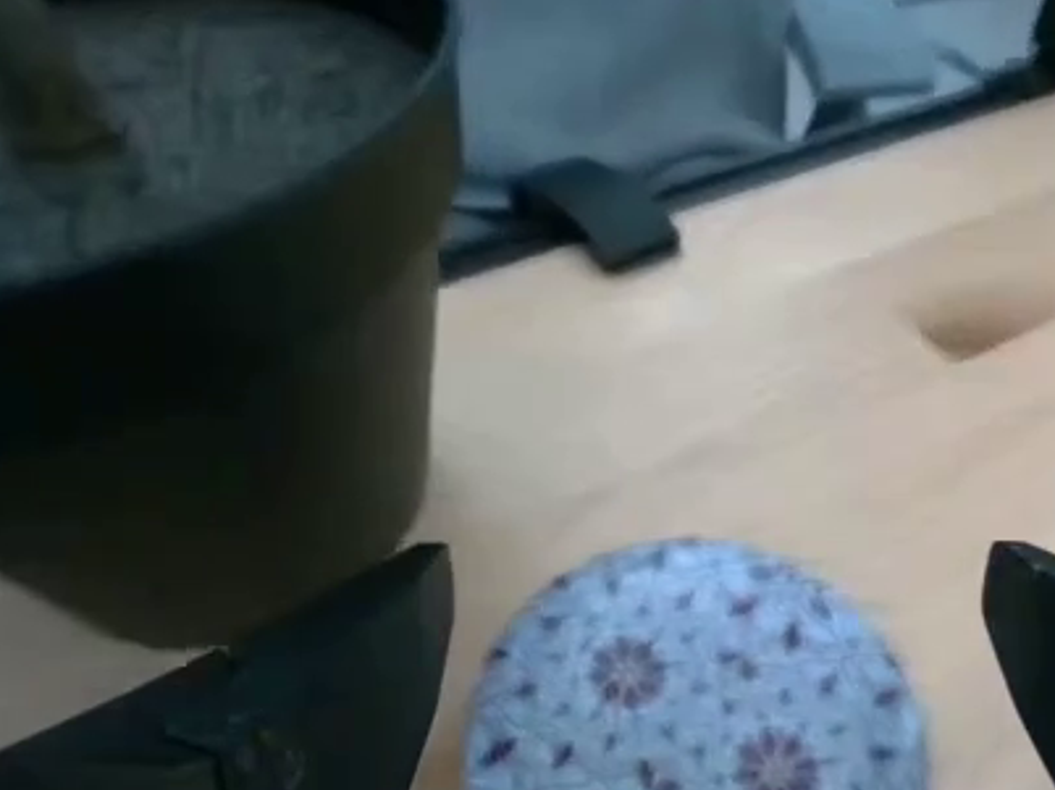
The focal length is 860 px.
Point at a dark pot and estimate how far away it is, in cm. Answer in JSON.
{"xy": [106, 295], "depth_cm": 9.8}
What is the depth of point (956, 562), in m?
0.188
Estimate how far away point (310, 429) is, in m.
0.138
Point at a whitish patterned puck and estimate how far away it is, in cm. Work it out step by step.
Pixel: (691, 715)
Opposite edges: (473, 717), (922, 717)
Apparent size = 922 - 473 = 449 px
True size: about 6.6 cm
Distance = focal length * true size / apparent size = 860 * 6.6 / 449 = 12.6 cm
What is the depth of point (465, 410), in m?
0.221
